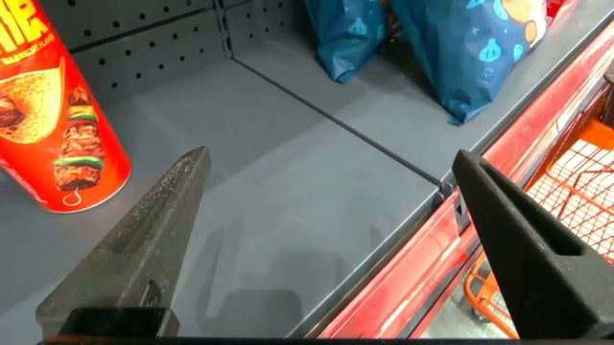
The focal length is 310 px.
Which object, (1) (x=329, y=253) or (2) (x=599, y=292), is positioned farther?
(1) (x=329, y=253)

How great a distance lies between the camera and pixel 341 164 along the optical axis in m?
0.24

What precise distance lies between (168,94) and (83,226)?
155 mm

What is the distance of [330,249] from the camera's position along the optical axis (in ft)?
0.63

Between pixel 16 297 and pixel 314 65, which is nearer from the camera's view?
pixel 16 297

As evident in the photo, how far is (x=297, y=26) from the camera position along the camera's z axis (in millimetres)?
408

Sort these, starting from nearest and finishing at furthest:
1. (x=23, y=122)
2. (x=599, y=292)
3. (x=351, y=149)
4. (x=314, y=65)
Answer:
1. (x=599, y=292)
2. (x=23, y=122)
3. (x=351, y=149)
4. (x=314, y=65)

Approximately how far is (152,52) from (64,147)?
17.4 cm

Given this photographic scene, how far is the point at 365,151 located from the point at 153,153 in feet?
0.56

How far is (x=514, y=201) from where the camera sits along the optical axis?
0.10 metres

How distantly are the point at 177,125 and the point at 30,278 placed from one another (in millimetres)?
148

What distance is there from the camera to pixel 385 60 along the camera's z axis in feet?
1.13

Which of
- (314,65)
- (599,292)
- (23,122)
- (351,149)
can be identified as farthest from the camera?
(314,65)

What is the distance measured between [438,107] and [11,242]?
34.1cm

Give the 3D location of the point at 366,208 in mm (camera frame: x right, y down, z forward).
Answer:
(40, 22, 212)

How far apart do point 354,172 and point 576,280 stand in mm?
169

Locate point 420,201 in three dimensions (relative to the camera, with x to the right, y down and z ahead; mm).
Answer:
(78, 18, 215)

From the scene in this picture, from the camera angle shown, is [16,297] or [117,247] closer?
[117,247]

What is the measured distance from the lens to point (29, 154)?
184mm

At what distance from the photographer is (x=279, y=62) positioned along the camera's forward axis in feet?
1.15

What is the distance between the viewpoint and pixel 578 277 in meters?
0.07

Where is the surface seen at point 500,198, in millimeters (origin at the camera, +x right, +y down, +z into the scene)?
(58, 7, 94)

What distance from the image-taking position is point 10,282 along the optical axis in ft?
0.59
